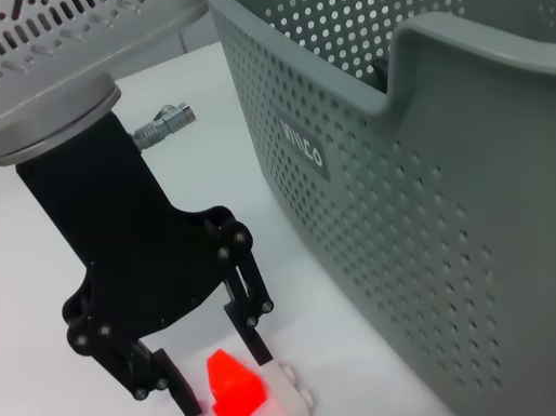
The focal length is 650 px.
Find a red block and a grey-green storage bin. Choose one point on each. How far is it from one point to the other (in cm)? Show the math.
Red block: pixel (238, 389), depth ≈ 31.4 cm
Grey-green storage bin: pixel (457, 195), depth ≈ 20.0 cm
Offset in the image plane ≈ 12.4 cm
Depth offset = 31.4 − 20.0 = 11.4 cm
Distance = √(offset in the image plane² + depth offset²) = √(12.4² + 11.4²) = 16.8 cm
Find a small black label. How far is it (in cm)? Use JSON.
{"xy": [305, 145], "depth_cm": 30.5}
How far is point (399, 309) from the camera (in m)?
0.280
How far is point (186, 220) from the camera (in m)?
0.267
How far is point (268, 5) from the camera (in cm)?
45.2
